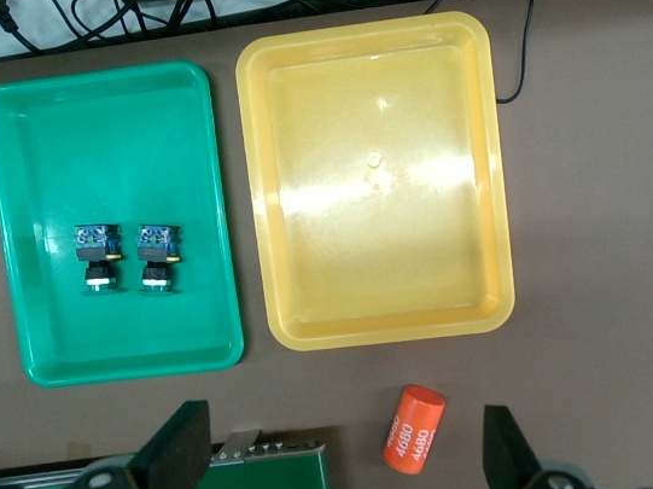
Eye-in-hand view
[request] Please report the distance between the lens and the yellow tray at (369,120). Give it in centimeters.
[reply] 51.0 centimeters
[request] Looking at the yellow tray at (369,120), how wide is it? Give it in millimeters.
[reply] 262 millimeters
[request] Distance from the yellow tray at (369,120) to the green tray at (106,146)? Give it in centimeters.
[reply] 29.9 centimeters
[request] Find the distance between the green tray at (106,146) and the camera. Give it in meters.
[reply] 0.523 meters
